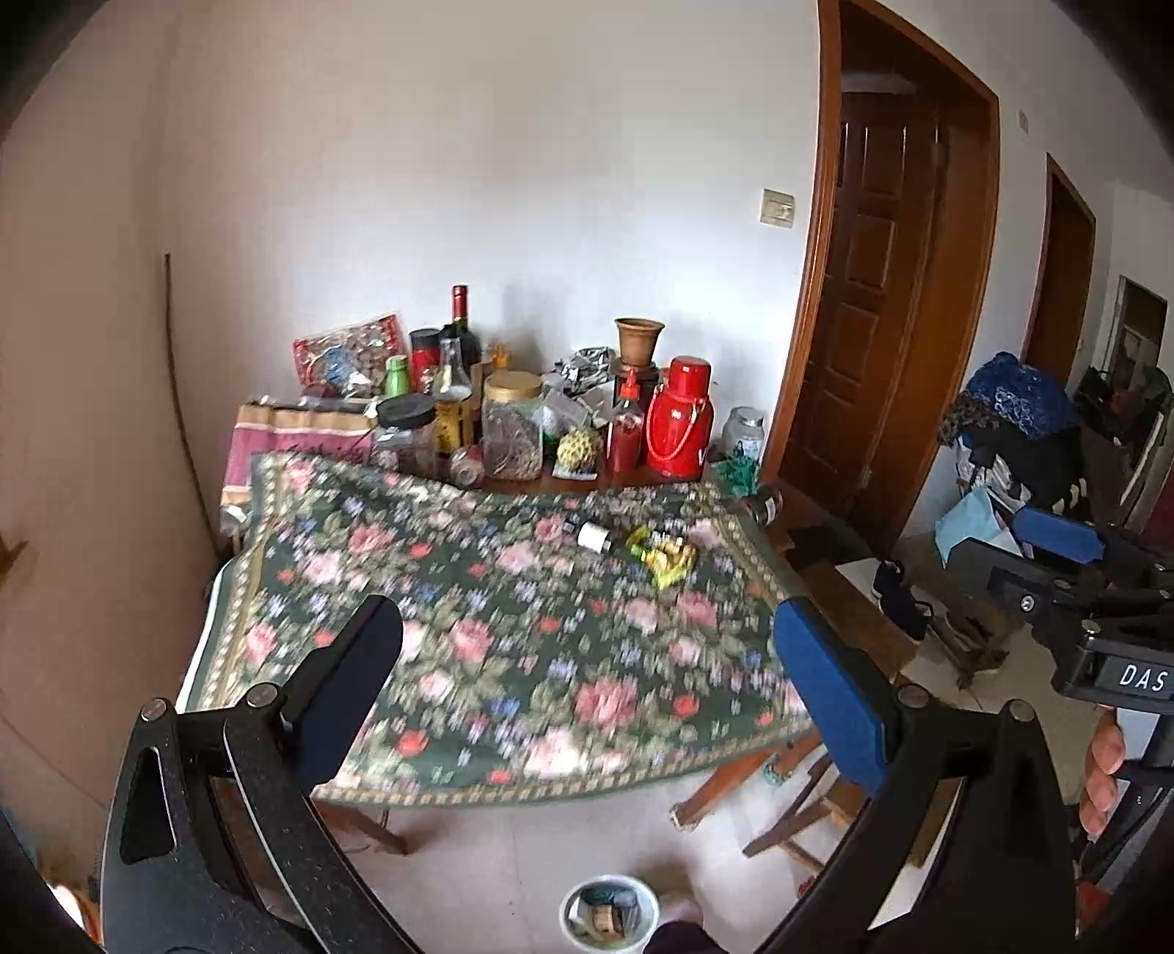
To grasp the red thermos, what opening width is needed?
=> Probably around 10.4 cm.
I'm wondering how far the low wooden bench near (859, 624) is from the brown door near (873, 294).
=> Around 137.6 cm, point to point.
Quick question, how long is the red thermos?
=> About 19.6 cm.
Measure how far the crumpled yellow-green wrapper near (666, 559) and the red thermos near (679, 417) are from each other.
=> roughly 23.7 cm
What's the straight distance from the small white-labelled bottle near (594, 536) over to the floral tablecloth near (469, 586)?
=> My estimate is 17.1 cm.
